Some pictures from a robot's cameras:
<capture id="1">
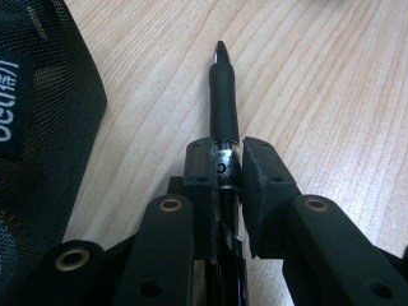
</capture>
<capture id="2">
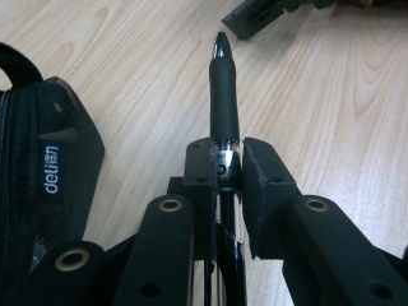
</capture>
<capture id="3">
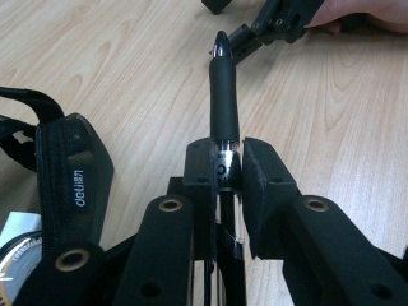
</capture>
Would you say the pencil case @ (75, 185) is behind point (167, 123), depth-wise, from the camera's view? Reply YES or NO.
NO.
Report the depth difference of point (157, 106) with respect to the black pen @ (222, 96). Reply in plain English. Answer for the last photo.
Roughly 12.6 cm farther from the camera.
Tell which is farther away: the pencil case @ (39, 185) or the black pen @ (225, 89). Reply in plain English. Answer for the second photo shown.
Farther: the black pen
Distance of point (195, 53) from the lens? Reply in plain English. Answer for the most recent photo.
Around 26.6 cm.
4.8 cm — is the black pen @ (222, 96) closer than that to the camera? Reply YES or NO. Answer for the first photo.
NO.
